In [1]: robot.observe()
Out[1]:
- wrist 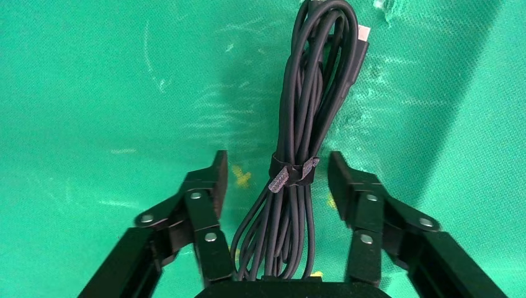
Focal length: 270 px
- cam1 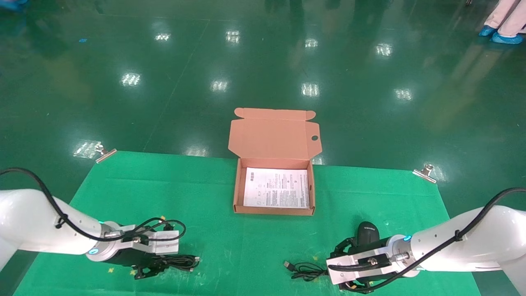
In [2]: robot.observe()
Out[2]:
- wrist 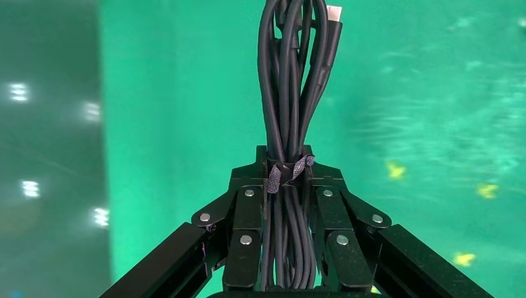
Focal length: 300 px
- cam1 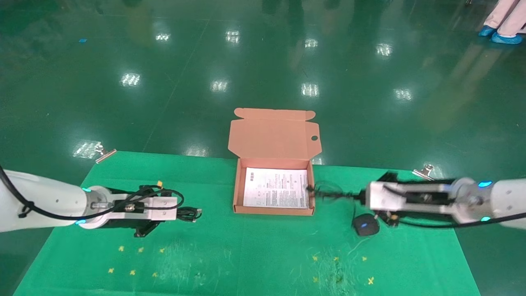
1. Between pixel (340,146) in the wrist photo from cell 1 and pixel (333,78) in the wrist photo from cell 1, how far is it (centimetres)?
Approximately 4.4 cm.
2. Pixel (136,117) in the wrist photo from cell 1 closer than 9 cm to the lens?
No
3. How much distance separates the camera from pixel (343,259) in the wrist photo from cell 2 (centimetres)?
Estimated at 8.6 cm.
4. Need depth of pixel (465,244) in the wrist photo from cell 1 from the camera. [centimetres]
Around 17.3 cm.
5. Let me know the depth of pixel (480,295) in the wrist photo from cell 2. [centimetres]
That's 7.5 cm.
